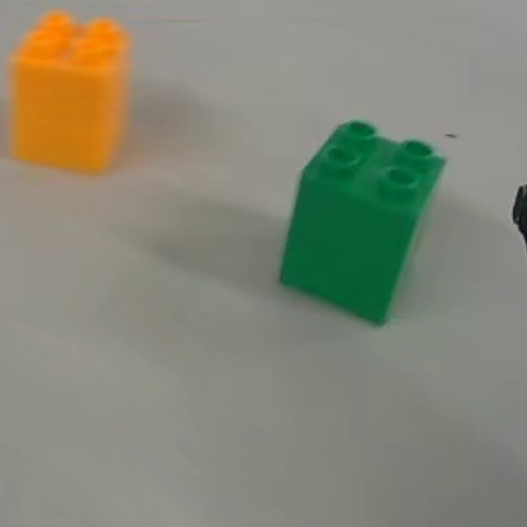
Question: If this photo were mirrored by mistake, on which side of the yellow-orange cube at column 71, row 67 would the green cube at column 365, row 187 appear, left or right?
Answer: left

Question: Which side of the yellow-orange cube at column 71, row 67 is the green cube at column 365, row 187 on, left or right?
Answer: right

